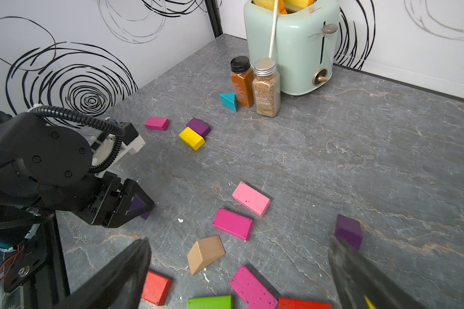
**7.5 cm forward along the gripper axis — would that still leave it short of the purple block? True or false?**
True

**What lateral correction lines the TCP up with the purple block? Measure in cm. Roughly is fine.**
14 cm to the right

